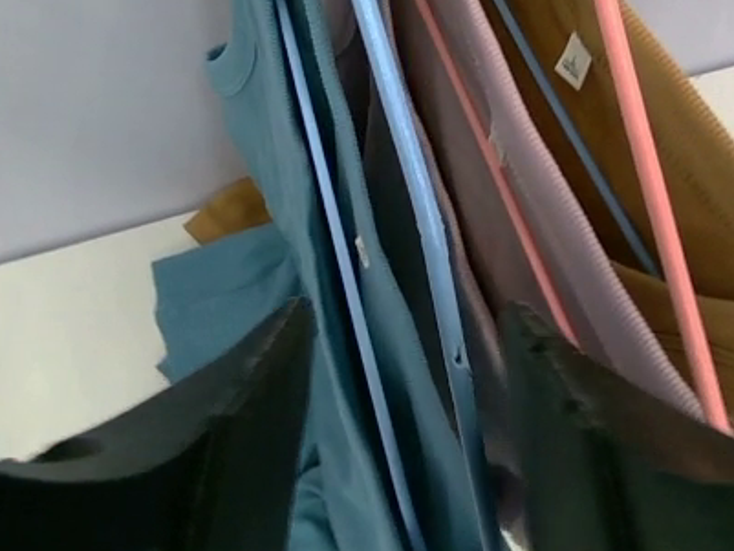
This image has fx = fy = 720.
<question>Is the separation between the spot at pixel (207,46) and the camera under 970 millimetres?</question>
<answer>yes</answer>
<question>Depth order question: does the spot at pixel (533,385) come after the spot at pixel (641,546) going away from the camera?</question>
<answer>yes</answer>
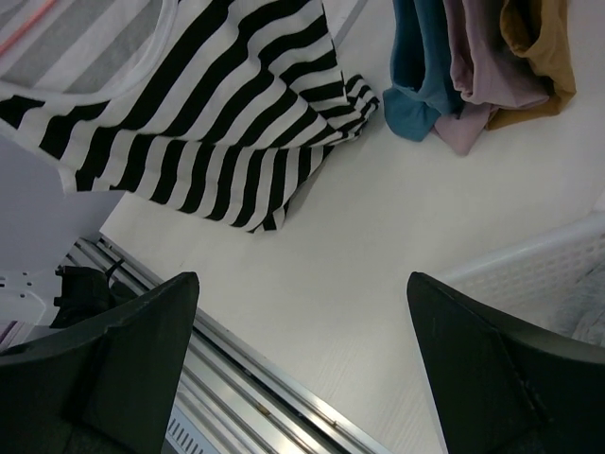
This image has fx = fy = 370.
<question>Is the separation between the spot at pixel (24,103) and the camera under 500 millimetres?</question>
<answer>yes</answer>
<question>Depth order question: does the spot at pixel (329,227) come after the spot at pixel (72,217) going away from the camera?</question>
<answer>no</answer>
